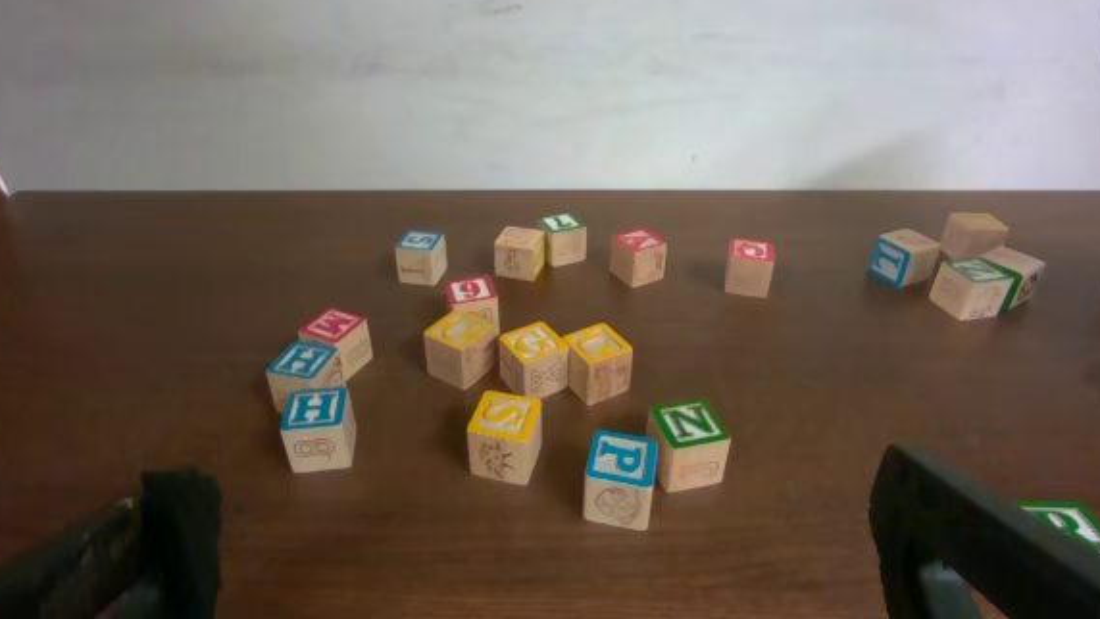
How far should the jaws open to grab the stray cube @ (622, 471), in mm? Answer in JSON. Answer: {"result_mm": 28}
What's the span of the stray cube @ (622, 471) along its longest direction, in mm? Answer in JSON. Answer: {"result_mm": 41}
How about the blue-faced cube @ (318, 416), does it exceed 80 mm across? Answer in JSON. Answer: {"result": false}
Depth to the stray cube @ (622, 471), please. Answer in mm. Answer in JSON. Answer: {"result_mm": 277}
